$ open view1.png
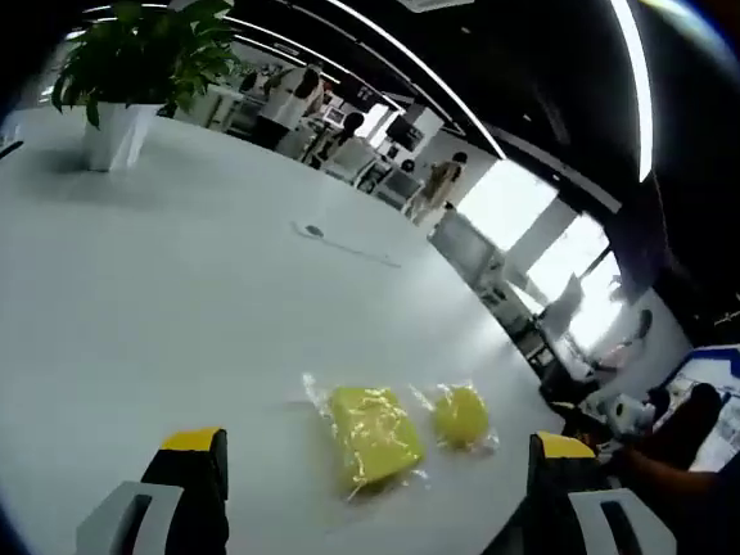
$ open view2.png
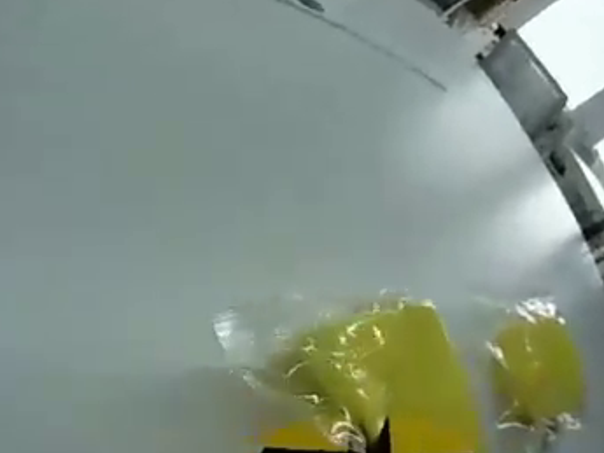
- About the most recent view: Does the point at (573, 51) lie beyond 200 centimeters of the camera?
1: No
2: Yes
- 2: Yes
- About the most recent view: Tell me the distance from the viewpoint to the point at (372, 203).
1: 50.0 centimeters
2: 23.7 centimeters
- 2: 23.7 centimeters
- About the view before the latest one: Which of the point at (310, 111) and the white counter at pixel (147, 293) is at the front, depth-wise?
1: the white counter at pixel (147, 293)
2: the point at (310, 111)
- 1: the white counter at pixel (147, 293)
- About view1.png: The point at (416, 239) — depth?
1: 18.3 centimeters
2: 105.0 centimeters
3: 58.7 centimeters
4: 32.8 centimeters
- 2: 105.0 centimeters
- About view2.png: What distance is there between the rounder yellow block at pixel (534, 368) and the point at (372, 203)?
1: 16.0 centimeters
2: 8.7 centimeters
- 1: 16.0 centimeters
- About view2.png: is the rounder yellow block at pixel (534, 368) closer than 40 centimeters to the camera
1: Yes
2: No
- 1: Yes
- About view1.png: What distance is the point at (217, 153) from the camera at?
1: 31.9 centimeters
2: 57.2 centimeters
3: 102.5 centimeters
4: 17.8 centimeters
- 2: 57.2 centimeters
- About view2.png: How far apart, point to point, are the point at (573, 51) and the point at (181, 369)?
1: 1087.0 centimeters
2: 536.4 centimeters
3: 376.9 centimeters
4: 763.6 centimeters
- 2: 536.4 centimeters
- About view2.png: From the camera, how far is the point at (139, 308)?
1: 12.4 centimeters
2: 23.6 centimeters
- 1: 12.4 centimeters
